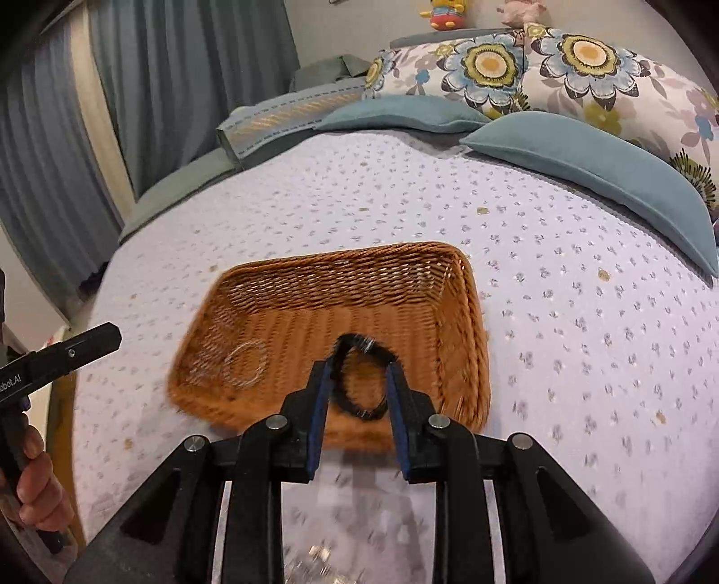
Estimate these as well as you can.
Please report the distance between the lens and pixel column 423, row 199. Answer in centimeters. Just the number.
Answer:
47.9
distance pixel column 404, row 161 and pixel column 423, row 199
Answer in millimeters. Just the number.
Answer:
182
